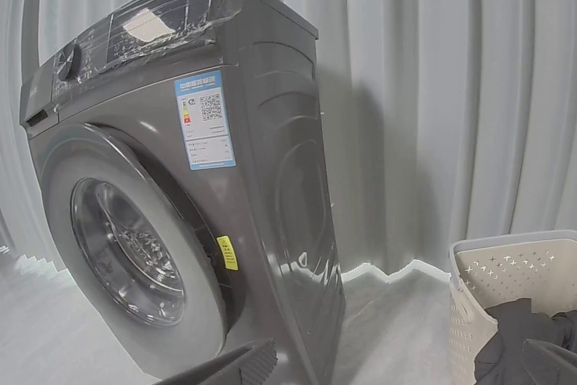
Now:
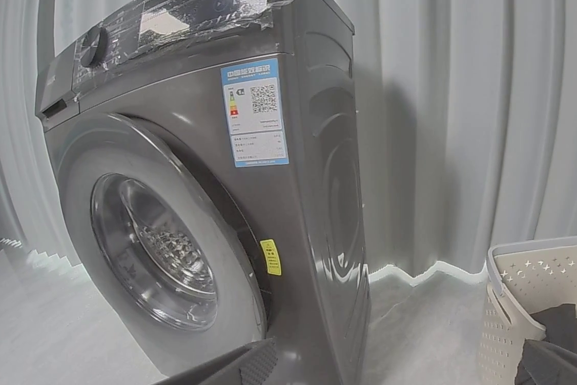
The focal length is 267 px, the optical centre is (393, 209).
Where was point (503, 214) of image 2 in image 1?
[476, 211]
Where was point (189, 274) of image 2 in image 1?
[162, 272]
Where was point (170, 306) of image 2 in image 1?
[144, 302]
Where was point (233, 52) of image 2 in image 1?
[184, 66]
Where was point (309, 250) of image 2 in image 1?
[261, 246]
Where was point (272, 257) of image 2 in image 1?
[228, 253]
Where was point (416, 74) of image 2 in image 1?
[382, 76]
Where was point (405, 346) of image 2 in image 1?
[377, 343]
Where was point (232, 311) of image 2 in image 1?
[196, 305]
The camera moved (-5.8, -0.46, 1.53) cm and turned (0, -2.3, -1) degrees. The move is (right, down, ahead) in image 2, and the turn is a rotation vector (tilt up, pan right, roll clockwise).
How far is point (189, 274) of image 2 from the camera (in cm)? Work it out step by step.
In image 1: (162, 272)
Lens distortion: too large to triangulate
Depth ~ 41.6 cm
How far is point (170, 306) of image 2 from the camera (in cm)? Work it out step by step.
In image 1: (144, 302)
Lens distortion: too large to triangulate
Depth ~ 40.7 cm
